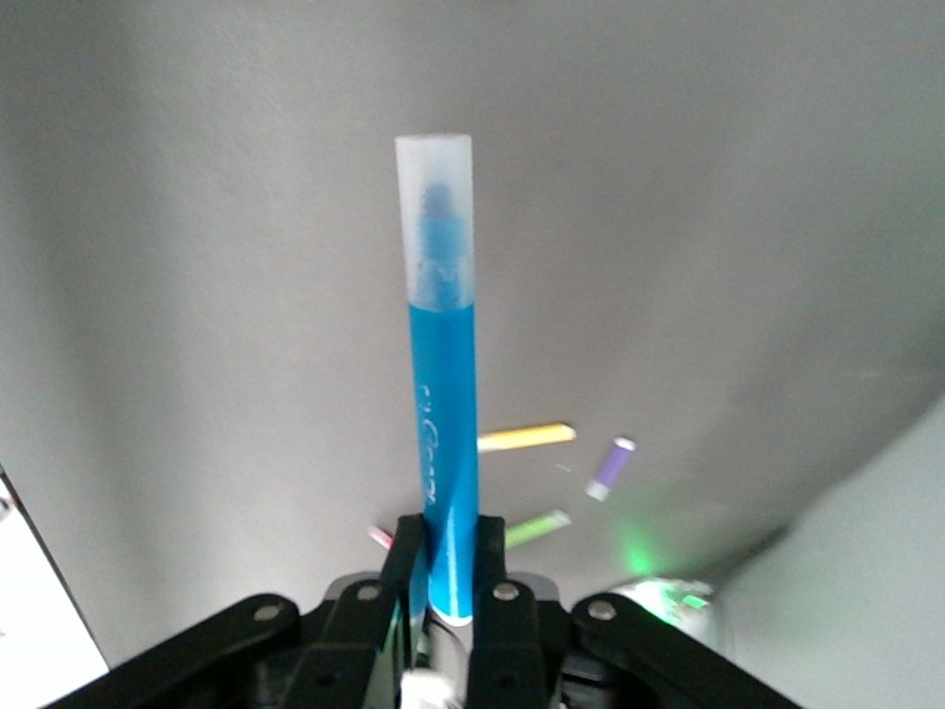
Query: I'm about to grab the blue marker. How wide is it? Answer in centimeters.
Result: 1.4
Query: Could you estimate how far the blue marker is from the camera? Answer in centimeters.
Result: 11.1
